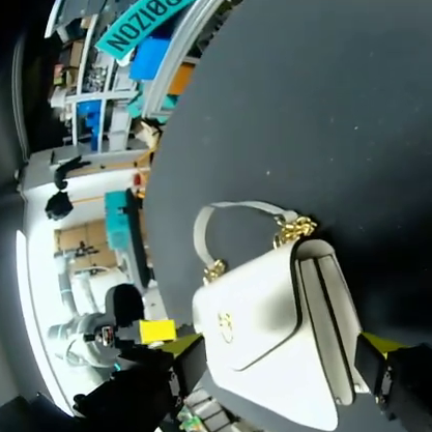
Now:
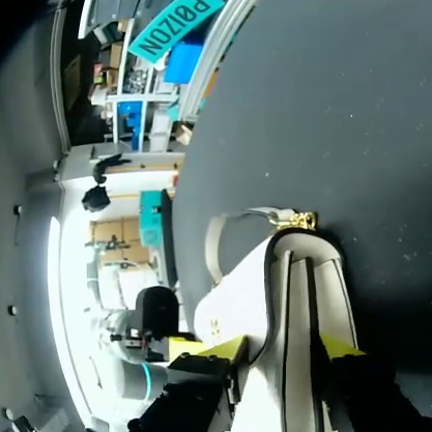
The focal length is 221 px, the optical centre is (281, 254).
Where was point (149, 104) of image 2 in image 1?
[108, 102]
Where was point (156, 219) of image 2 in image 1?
[123, 220]
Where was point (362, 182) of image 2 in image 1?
[361, 183]
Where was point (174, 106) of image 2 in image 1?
[133, 102]
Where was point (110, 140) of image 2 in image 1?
[69, 143]
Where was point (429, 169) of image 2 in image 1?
[416, 175]
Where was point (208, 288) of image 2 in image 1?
[197, 279]
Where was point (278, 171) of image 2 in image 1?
[276, 170]
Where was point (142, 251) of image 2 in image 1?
[109, 254]
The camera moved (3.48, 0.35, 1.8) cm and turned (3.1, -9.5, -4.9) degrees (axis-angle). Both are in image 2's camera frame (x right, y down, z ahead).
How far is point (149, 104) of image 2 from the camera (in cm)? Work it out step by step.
Same point in image 1: (108, 102)
Lens distortion: too large to triangulate
Estimated depth ≈ 209.0 cm
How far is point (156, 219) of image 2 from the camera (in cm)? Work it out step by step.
Same point in image 1: (123, 220)
Lens distortion: too large to triangulate
Estimated depth ≈ 130.9 cm
